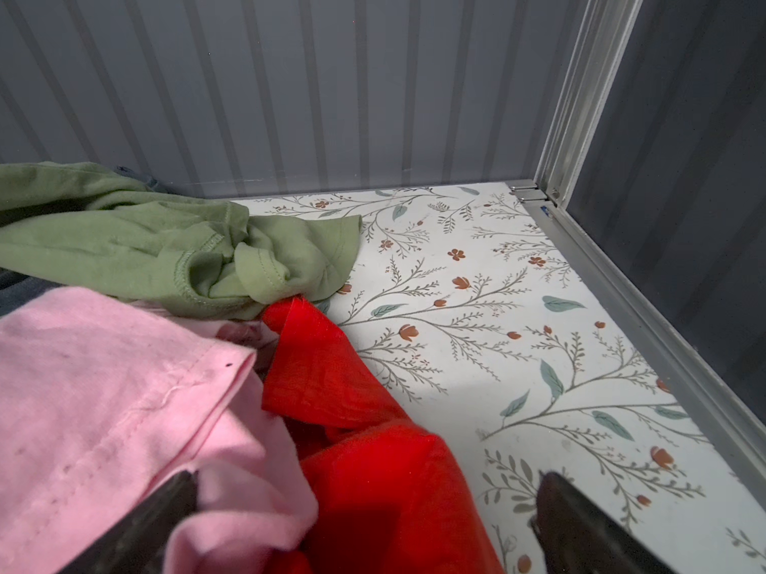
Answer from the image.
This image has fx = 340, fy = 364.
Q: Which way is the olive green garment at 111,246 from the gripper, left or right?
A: left
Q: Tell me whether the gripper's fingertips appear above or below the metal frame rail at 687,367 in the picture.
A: below
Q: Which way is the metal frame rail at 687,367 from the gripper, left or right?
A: right
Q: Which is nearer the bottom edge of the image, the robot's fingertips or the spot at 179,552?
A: the spot at 179,552
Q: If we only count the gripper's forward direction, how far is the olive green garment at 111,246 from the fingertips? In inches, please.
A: 5.4
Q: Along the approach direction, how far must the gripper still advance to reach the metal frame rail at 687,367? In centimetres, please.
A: 14.6
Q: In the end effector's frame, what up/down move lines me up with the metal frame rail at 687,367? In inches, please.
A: 3.0 down
